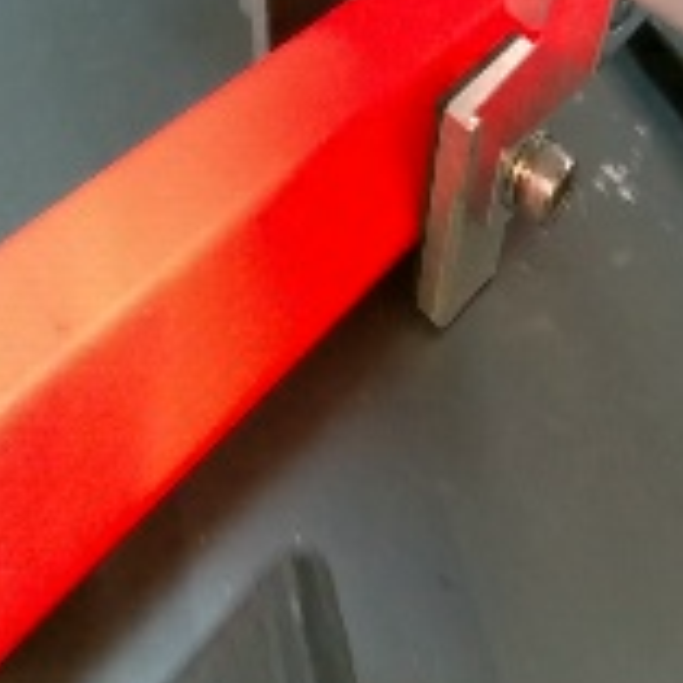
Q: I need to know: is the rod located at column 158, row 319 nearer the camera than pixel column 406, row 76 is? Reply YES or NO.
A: YES
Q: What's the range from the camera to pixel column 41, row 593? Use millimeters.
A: ~94 millimeters
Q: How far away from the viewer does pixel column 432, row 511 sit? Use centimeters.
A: ~11.9 centimeters
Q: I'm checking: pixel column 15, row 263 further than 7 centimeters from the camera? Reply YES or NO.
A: YES
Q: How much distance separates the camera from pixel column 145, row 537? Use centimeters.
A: ~11.5 centimeters
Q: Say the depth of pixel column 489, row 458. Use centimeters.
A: ~12.4 centimeters
